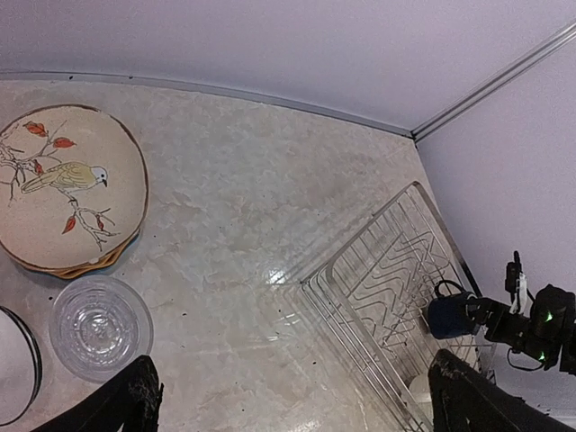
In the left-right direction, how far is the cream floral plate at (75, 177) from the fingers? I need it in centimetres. 24 left
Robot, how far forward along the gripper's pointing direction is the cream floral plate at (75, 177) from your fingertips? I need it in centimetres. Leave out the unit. 23
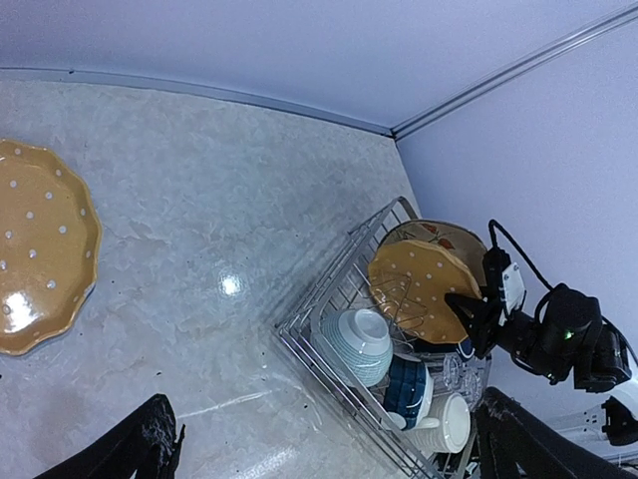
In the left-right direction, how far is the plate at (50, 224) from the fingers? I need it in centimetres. 25 left
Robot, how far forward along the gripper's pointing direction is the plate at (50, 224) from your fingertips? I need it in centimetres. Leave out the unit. 18
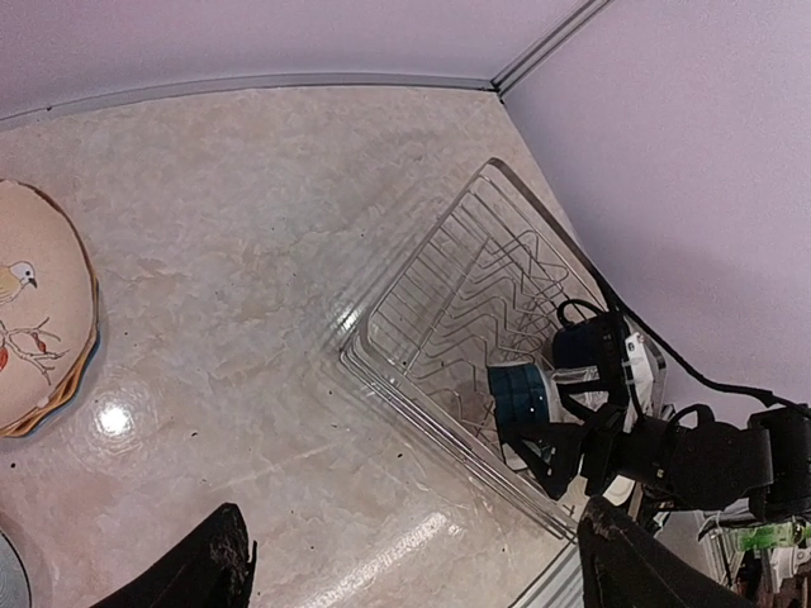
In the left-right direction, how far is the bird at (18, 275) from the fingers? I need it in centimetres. 30 left
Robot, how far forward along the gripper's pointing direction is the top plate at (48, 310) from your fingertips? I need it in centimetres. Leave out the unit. 17
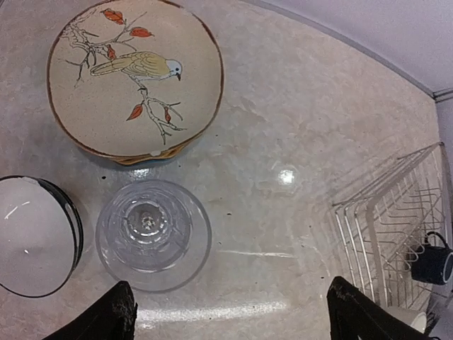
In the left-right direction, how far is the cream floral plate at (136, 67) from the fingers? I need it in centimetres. 10 left
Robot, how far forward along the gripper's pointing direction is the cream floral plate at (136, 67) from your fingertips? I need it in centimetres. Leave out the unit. 21
